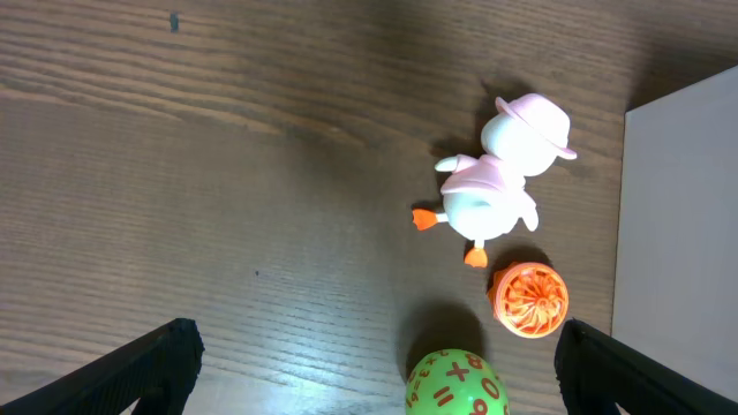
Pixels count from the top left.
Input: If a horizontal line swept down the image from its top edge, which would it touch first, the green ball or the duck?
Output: the duck
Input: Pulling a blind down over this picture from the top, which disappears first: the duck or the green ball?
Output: the duck
